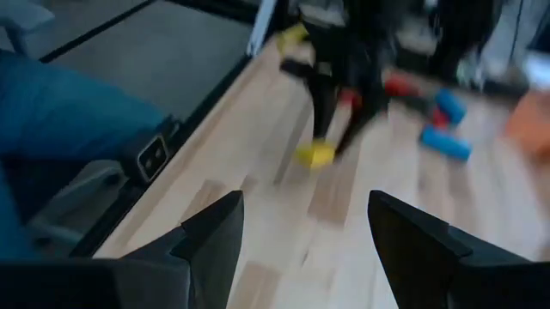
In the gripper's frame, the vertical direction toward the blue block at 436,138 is down.
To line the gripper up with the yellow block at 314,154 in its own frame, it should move 29 mm to the right and 55 mm down.
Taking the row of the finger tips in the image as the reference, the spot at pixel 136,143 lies above it.
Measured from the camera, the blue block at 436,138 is 436 mm away.
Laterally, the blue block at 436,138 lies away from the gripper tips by 236 mm to the right.
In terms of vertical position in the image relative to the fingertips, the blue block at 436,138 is further up.
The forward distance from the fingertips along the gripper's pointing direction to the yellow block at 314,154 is 202 mm.
